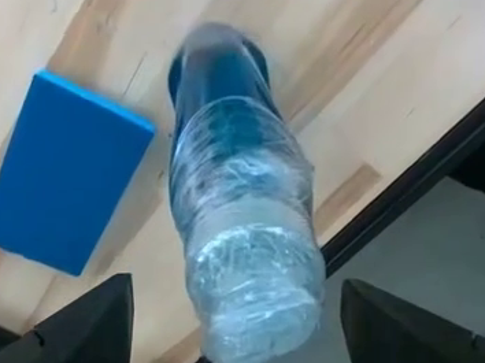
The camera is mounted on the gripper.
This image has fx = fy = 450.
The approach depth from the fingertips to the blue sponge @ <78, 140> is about 13.2 cm.
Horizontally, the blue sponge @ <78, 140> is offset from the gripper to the left.
